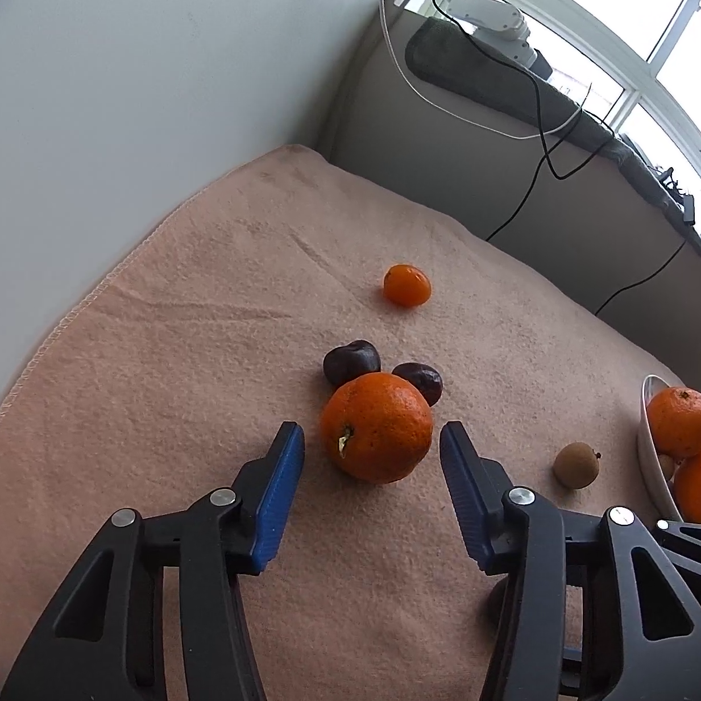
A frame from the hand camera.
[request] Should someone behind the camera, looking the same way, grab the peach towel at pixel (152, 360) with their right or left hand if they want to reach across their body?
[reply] Right
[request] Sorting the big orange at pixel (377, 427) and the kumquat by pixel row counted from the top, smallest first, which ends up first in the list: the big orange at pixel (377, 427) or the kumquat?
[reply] The kumquat
